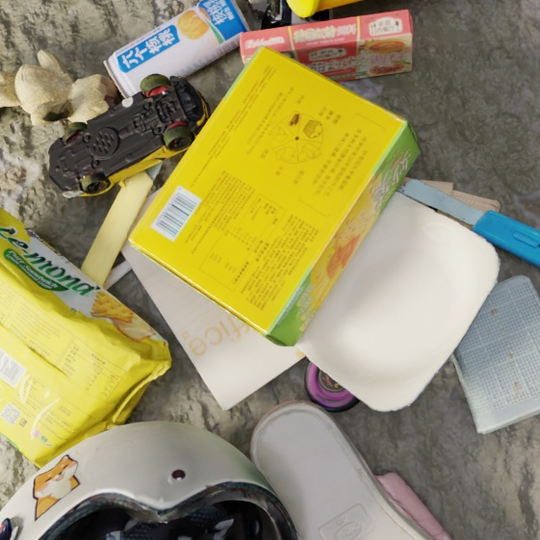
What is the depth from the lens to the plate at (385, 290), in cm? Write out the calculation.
Opposite edges: (457, 221), (346, 389)
True size across the line of sight: about 16.8 cm
Size in pixels = sqrt((457 - 346)^2 + (389 - 221)^2) = 201 px
Focal length: about 880 px
Depth = focal length * true size / size in pixels = 880 * 16.8 / 201 = 73.6 cm
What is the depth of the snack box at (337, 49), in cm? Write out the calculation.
Opposite edges: (242, 62), (412, 39)
True size across the line of sight: about 15.7 cm
Size in pixels = sqrt((412 - 242)^2 + (62 - 39)^2) = 172 px
Depth = focal length * true size / size in pixels = 880 * 15.7 / 172 = 80.3 cm
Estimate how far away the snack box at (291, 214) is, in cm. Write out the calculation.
Opposite edges: (344, 87), (205, 296)
True size across the line of sight: about 21.3 cm
Size in pixels = sqrt((344 - 205)^2 + (296 - 87)^2) = 251 px
Depth = focal length * true size / size in pixels = 880 * 21.3 / 251 = 74.7 cm
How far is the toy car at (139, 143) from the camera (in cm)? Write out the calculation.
Opposite edges: (54, 184), (200, 92)
True size across the line of sight: about 15.4 cm
Size in pixels = sqrt((200 - 54)^2 + (184 - 92)^2) = 173 px
Depth = focal length * true size / size in pixels = 880 * 15.4 / 173 = 78.3 cm
